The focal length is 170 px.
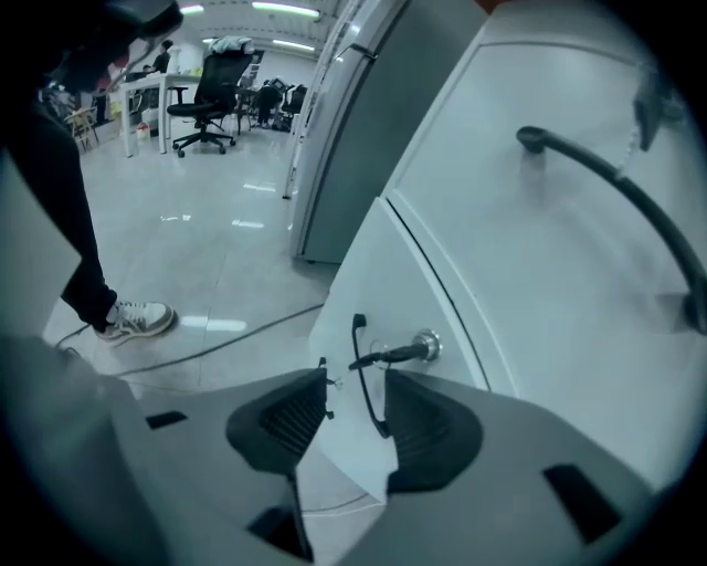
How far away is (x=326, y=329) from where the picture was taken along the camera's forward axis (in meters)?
0.316

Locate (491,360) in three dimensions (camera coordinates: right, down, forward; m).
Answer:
(0.067, 0.037, 0.065)

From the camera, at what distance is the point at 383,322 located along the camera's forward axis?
146 mm

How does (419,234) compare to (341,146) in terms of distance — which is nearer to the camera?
(419,234)

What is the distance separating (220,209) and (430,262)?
39.86 inches

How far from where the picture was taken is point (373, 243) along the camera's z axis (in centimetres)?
17.8

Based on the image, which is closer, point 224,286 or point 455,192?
point 455,192

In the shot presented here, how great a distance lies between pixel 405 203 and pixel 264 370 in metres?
0.488

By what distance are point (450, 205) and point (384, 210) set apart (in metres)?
0.079

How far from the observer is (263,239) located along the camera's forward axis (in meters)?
0.684

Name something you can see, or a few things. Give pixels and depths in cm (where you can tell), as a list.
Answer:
- drawer (380, 287): 15.7 cm
- key (402, 353)

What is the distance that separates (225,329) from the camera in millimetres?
415

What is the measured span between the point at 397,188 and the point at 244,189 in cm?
114.6

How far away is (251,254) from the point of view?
2.000ft

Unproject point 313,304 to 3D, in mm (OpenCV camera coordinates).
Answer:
(-137, 72, 582)

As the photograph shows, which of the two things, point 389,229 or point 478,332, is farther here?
point 389,229

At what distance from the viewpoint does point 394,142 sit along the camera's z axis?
1.149 ft

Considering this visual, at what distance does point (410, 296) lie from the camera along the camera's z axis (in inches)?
4.65
